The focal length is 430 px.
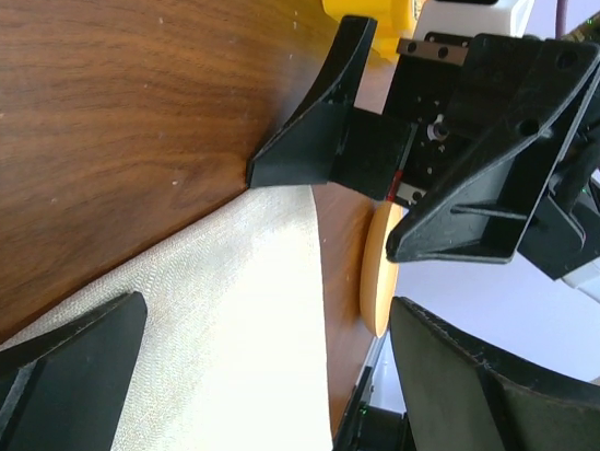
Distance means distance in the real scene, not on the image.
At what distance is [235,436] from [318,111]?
0.189 metres

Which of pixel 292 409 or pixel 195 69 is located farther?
pixel 292 409

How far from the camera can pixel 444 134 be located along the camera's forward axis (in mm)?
242

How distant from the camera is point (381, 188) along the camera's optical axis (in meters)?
0.259

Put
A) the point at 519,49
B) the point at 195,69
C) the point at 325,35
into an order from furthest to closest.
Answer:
the point at 325,35
the point at 519,49
the point at 195,69

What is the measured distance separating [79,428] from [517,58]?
0.227 meters

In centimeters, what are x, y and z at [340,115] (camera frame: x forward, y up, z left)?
(25.6, 6.5, -2.4)

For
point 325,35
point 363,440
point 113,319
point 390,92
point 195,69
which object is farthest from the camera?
point 363,440

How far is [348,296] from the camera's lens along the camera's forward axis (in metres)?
0.488

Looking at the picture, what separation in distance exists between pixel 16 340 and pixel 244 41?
6.27 inches

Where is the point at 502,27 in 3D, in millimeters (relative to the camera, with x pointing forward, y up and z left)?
(221, 101, -103)

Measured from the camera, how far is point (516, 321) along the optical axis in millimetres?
770

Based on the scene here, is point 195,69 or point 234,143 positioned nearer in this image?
point 195,69

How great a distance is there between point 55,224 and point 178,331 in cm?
7.6

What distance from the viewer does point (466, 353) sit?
0.307 ft

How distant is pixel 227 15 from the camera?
0.189 metres

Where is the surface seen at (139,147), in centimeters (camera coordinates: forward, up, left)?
(14.6, 2.7, 5.6)

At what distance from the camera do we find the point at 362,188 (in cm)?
26.8

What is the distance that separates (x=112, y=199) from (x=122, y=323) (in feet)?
0.131

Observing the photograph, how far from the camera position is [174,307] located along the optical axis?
0.171 m

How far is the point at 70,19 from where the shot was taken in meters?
0.115

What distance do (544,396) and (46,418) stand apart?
0.094m

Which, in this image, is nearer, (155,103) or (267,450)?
(155,103)
